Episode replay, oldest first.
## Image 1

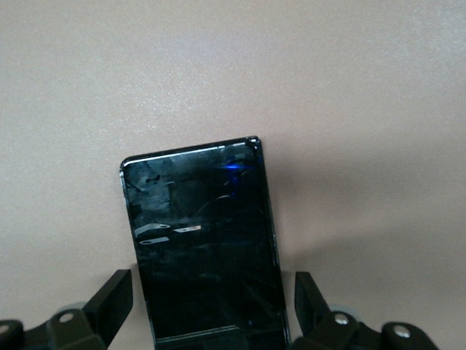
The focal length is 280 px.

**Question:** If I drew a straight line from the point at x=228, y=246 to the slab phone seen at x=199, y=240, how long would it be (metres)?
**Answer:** Around 0.014 m.

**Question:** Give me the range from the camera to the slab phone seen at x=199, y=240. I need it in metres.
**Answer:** Around 0.138 m.

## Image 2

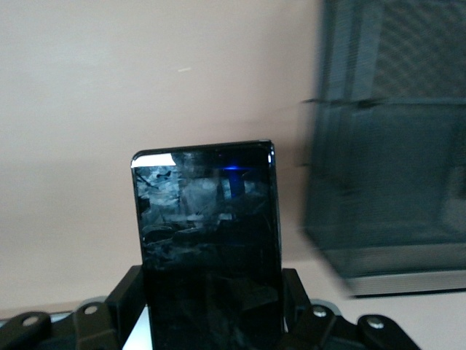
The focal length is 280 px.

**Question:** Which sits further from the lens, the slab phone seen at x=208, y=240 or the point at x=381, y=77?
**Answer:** The point at x=381, y=77.

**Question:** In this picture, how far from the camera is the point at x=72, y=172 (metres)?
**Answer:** Around 0.364 m.

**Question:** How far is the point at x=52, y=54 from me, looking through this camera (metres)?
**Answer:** Around 0.328 m.

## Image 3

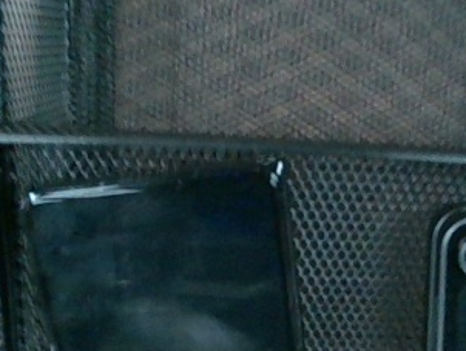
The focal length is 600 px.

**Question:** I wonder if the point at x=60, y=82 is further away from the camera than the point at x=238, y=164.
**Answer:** Yes.

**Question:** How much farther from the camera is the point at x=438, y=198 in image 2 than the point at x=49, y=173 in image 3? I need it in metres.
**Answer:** 0.274 m.

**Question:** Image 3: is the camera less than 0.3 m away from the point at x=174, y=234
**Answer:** Yes.

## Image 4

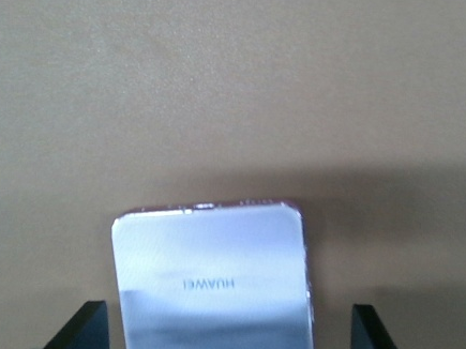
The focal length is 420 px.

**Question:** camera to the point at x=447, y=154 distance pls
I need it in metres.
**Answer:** Around 0.159 m.

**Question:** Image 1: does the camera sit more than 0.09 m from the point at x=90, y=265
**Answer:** Yes.

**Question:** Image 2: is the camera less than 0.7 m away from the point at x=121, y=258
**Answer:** Yes.

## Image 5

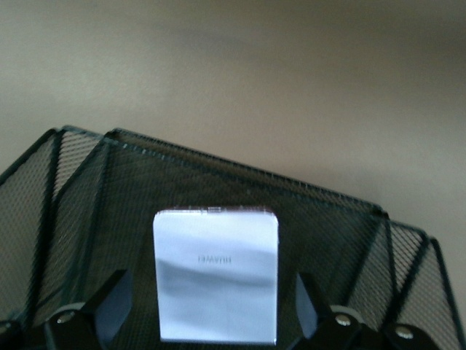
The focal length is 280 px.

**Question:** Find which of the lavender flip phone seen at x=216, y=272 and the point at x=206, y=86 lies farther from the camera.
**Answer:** The point at x=206, y=86.

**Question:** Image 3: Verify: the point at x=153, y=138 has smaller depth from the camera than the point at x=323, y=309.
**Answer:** Yes.

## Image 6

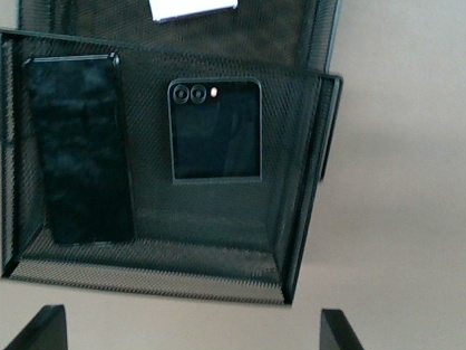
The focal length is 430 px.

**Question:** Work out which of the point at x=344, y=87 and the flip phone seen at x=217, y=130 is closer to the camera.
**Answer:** The flip phone seen at x=217, y=130.

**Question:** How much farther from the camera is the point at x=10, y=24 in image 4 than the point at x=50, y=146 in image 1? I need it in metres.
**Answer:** 0.025 m.

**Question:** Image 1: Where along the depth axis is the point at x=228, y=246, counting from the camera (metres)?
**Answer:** Around 0.139 m.

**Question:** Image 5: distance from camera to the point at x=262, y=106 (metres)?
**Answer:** Around 0.234 m.

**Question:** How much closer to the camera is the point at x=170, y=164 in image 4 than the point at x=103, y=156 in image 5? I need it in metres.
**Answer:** 0.064 m.

